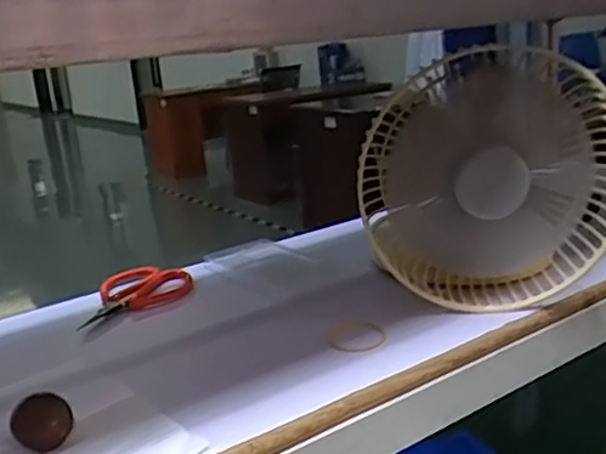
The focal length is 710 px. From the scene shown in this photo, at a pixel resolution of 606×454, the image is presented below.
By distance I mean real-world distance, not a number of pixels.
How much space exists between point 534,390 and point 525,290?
569 mm

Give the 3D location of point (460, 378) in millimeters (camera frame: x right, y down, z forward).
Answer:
(111, 106, 494)

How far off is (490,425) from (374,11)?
90.6cm

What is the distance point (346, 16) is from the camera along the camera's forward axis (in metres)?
0.378

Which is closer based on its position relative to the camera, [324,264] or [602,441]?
[324,264]

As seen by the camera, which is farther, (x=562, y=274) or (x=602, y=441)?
(x=602, y=441)

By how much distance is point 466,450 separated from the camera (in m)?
0.631

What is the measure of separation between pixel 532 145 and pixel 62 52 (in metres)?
0.387

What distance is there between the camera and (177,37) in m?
0.334

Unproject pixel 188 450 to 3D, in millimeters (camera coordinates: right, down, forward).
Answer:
(-63, 123, 390)

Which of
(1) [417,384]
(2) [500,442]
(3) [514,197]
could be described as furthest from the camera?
(2) [500,442]

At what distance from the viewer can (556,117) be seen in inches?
20.96

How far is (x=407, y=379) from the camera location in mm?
462

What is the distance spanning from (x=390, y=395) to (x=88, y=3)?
0.951 ft

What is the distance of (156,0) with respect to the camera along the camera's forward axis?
1.050ft

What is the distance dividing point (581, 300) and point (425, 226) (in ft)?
0.448

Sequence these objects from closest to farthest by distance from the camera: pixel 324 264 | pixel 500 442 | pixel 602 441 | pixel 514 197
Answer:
pixel 514 197
pixel 324 264
pixel 602 441
pixel 500 442

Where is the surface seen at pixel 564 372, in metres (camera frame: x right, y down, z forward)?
(0.375, 0.208, 1.007)

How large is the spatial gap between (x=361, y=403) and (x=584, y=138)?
0.839ft

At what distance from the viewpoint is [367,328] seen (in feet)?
1.695

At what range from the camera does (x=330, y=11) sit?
1.215 feet

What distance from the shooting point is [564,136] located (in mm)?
531

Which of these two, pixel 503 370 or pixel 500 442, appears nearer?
pixel 503 370
